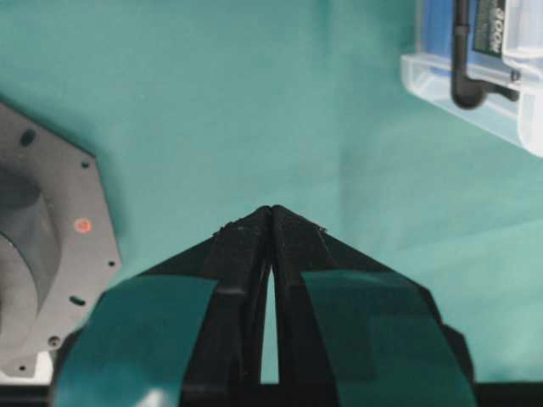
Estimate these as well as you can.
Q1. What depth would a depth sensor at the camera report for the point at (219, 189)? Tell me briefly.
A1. I'd say 0.421 m.

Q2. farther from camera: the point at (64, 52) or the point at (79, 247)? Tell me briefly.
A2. The point at (64, 52), it's more distant.

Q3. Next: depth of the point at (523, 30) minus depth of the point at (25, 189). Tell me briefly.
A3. My estimate is -0.121 m.

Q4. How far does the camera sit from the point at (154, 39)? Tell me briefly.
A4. The depth is 0.367 m.

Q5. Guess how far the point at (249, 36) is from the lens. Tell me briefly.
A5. Roughly 0.381 m.

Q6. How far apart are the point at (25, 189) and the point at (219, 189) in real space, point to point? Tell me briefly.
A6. The distance is about 0.140 m.

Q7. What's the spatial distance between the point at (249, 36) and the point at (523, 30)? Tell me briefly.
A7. ~0.187 m

